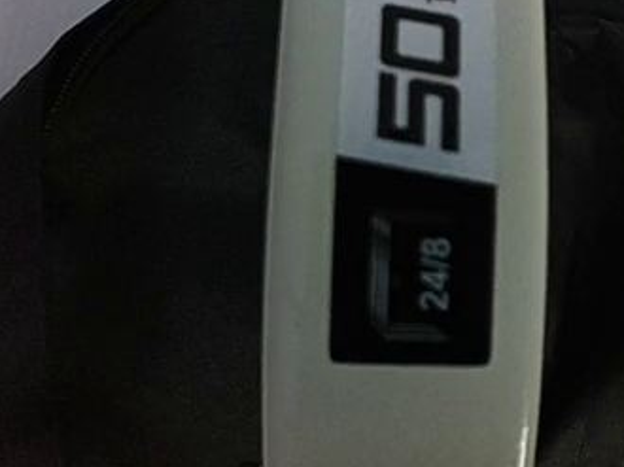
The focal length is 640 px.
**From the viewpoint of this shot, is pixel (99, 188) under 13 cm away? Answer yes or no.**
no

**From the viewpoint of this shot, is pixel (486, 439) under 3.3 cm away? Answer yes or no.**
no

**From the viewpoint of this shot, is pixel (169, 375) under 10 cm away? Answer yes or no.**
no

**From the viewpoint of this shot, is pixel (337, 328) under 11 cm away? Answer yes or no.**
yes

**From the viewpoint of this shot, is pixel (558, 163) under 10 cm away? Answer yes or no.**
no

**From the viewpoint of this shot, is pixel (589, 116) under 12 cm away? Answer yes or no.**
no

**From the camera, how far is pixel (171, 394) in centimeters?**
19

**Using depth, how far is pixel (337, 328) from pixel (486, 439) in centimeters?**
2

